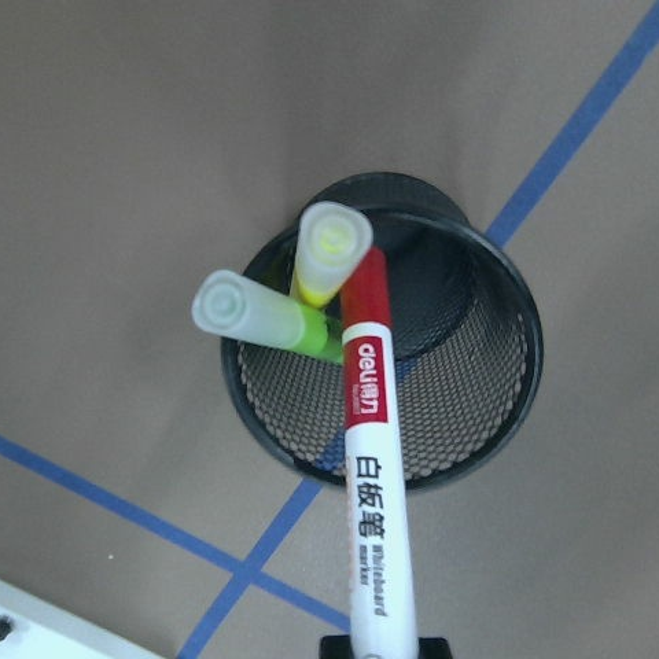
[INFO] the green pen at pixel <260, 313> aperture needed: 0.014 metres.
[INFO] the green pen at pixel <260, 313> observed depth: 0.157 metres.
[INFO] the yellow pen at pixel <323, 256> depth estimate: 0.155 metres.
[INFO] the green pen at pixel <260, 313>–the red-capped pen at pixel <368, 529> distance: 0.058 metres.
